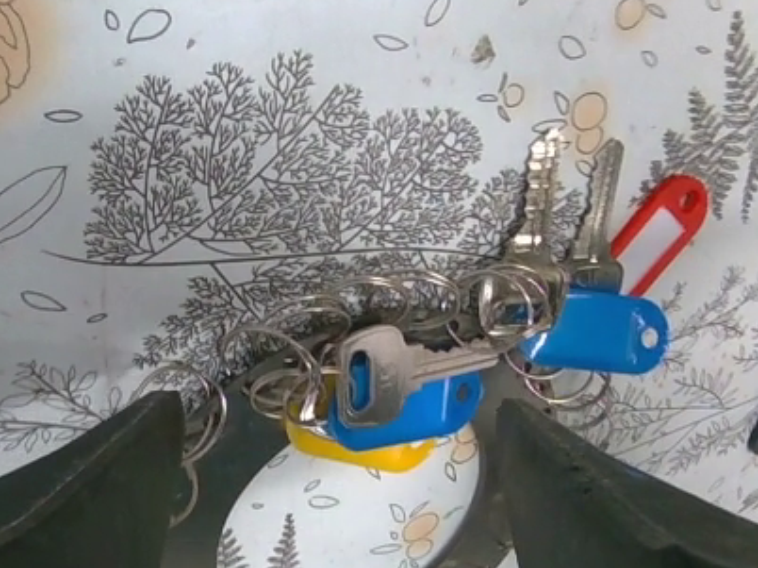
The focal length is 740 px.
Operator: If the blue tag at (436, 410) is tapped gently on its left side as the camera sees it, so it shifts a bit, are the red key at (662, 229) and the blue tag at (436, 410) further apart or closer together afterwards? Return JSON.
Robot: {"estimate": "closer together"}
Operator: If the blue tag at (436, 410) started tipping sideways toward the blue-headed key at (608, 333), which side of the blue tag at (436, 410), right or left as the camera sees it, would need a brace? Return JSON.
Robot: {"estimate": "right"}
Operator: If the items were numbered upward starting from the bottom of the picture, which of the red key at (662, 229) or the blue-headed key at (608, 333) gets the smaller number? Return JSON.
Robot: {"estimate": "the blue-headed key"}
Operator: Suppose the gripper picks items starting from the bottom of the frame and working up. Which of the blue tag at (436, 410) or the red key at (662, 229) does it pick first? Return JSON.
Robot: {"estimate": "the blue tag"}
